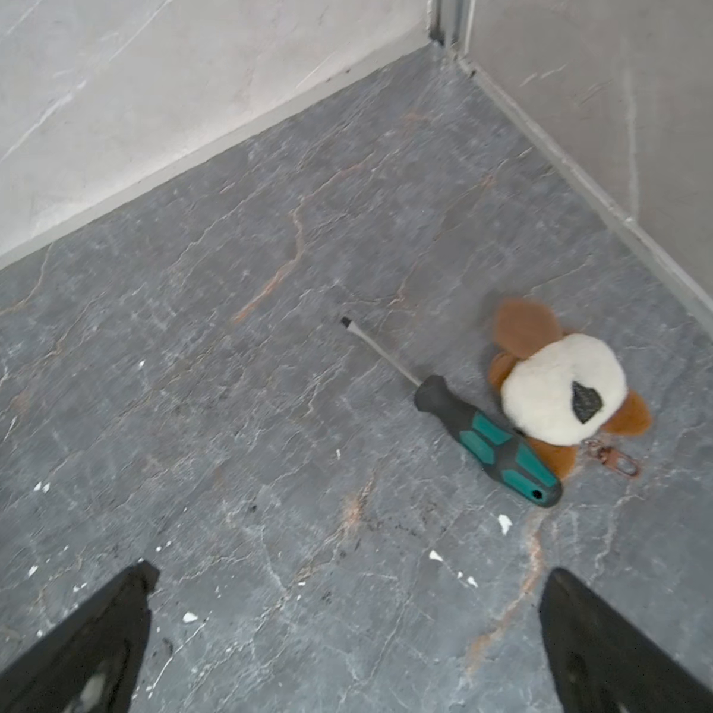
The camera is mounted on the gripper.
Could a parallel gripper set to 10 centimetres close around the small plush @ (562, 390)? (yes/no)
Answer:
Yes
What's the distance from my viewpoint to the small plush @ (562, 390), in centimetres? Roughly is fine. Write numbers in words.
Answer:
Twenty-four centimetres
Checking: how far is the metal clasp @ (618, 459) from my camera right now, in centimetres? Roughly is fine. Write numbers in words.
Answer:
Twenty-six centimetres
